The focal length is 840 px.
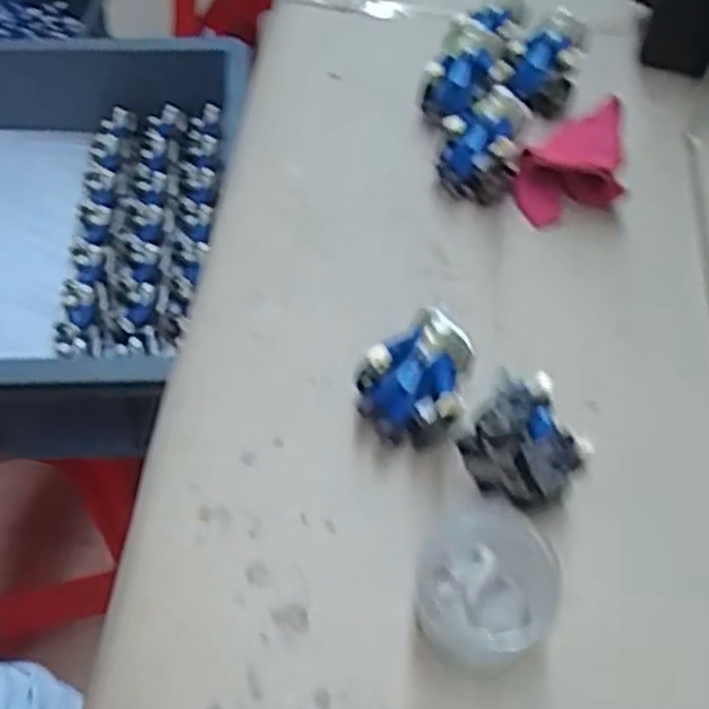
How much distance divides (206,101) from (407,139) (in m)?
0.390

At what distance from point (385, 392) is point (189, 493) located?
10.3 centimetres

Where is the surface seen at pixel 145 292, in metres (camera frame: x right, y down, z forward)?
(-0.179, -0.053, 0.703)

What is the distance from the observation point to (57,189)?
0.848 m

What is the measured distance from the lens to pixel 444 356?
38.3 centimetres

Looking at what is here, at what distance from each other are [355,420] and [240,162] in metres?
0.226

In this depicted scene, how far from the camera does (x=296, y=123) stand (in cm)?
58.5

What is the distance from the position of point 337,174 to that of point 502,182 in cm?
10.5

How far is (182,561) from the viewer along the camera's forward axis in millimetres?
364

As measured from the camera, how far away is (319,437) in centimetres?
41.1

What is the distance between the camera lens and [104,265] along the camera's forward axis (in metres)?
0.738

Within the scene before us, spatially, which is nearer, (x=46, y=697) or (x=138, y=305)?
(x=46, y=697)

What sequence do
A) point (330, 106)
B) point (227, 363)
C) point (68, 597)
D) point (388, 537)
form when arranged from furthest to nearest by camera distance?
point (68, 597), point (330, 106), point (227, 363), point (388, 537)

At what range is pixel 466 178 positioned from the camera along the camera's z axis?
51.8 cm

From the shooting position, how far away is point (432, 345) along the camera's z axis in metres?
0.380

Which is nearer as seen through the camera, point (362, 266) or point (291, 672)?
point (291, 672)

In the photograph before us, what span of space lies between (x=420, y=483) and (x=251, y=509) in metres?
0.080

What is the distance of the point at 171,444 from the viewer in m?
0.400

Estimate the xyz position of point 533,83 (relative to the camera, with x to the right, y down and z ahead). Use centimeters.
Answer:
(12.1, -18.4, 57.0)

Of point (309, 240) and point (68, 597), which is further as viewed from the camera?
point (68, 597)

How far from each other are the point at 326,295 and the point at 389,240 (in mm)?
56

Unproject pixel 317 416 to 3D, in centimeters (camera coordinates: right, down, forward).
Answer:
(-1.9, 3.1, 41.7)

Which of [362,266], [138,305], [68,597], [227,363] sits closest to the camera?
[227,363]
